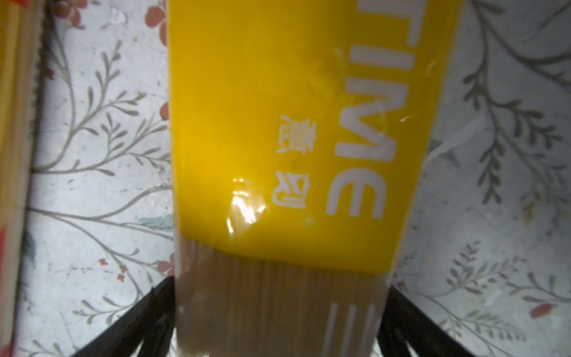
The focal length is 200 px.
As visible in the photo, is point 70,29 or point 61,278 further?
point 61,278

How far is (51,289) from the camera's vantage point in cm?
9.8

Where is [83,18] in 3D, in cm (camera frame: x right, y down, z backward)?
(-6.9, -5.3, -7.2)

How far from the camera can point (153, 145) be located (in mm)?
82

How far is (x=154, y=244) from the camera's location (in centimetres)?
9.2

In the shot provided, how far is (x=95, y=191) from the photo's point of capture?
86 millimetres

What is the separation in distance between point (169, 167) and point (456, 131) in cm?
11.7

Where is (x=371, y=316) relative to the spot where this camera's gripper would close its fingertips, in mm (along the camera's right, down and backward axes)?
(34, -4, 25)

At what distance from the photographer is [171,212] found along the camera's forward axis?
0.09 metres

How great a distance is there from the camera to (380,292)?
69 mm

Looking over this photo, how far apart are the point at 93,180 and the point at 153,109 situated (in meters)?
0.04

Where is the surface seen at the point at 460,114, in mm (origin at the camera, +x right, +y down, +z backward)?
(72, -22, -78)

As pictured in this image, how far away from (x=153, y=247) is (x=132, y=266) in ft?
0.05

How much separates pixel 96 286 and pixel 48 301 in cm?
2.7

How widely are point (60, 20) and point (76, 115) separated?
0.03 metres

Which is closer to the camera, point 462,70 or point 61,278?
point 462,70

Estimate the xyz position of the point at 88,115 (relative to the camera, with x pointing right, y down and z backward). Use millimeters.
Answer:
(-74, -22, -79)

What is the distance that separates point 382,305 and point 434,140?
63mm

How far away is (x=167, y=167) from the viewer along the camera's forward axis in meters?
0.08

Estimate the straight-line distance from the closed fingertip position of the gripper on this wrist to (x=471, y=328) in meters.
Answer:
0.10

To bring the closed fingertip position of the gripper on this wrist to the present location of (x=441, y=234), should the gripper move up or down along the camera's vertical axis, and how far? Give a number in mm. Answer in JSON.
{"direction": "up", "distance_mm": 25}

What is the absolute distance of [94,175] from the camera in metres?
0.09

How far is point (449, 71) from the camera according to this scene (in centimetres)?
7.5

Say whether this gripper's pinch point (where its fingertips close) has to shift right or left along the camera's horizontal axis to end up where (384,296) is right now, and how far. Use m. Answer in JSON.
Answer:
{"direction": "right", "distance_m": 0.044}
